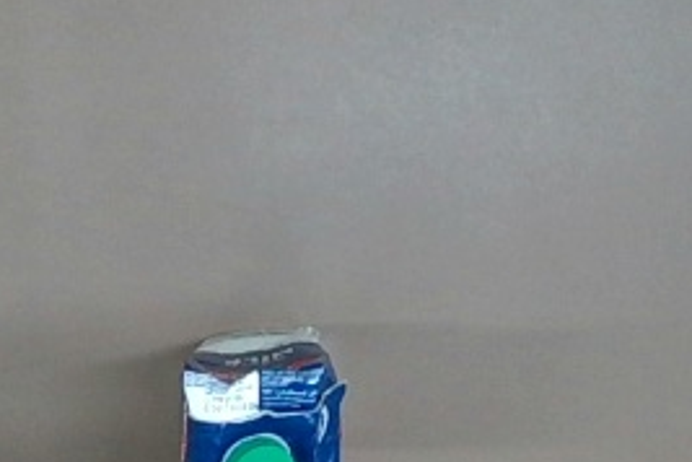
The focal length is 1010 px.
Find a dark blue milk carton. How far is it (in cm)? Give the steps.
Position in the image: (260, 388)
Edges: (185, 420), (340, 420)
Size in pixels = 340 - 185 = 155 px
Physical size: about 7.3 cm
Distance from the camera = focal length * physical size / size in pixels = 1010 * 7.3 / 155 = 47.6 cm
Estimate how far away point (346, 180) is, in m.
0.62
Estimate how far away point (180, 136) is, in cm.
62.1
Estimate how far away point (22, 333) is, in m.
0.63
